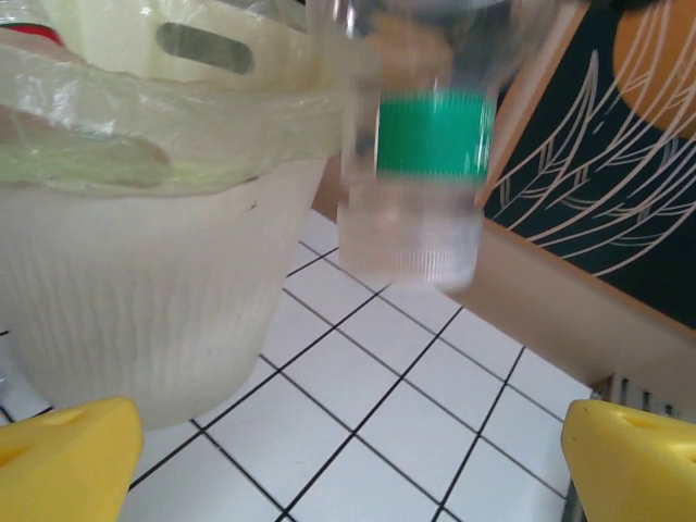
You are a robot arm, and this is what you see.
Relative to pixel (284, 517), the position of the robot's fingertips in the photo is higher.
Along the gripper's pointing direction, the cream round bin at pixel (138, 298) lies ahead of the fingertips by 6 inches.
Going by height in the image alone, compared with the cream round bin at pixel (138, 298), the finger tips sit lower.
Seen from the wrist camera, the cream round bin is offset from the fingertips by 5 inches to the left.
